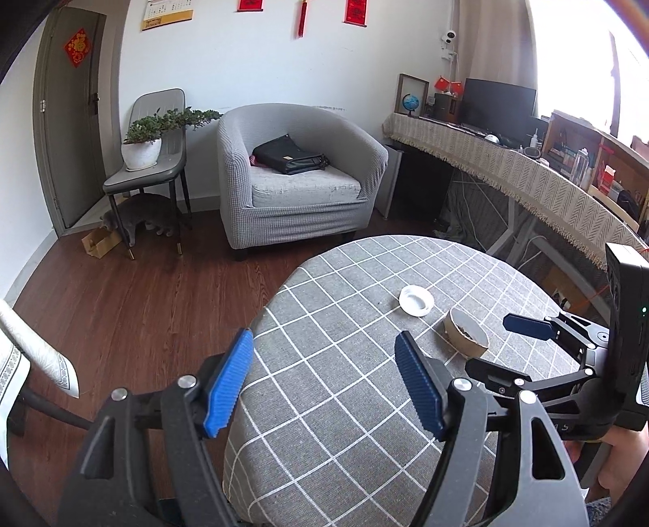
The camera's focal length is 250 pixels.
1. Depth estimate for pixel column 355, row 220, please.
116.0 cm
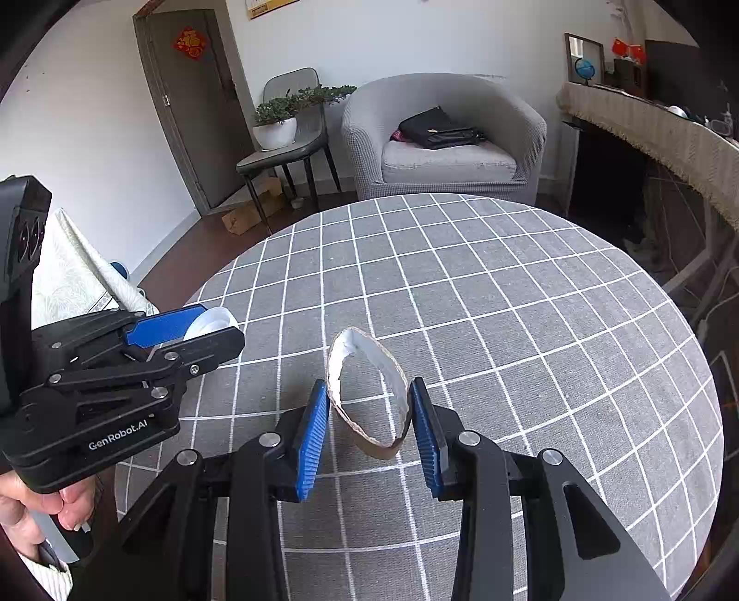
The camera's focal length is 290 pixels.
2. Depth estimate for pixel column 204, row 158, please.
184.5 cm
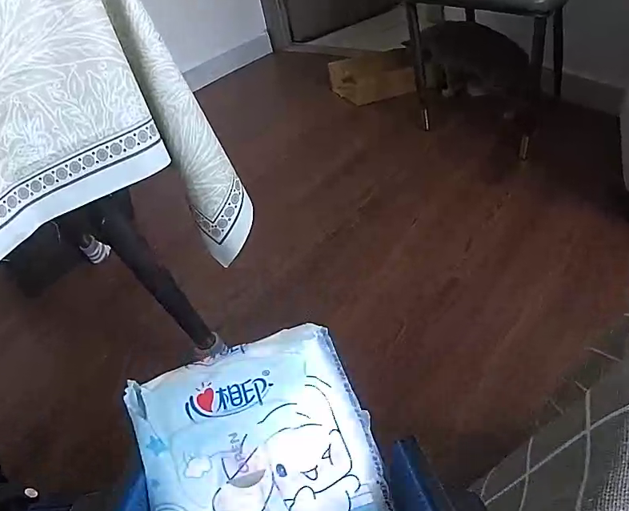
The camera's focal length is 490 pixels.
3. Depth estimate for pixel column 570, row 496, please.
11.6 cm
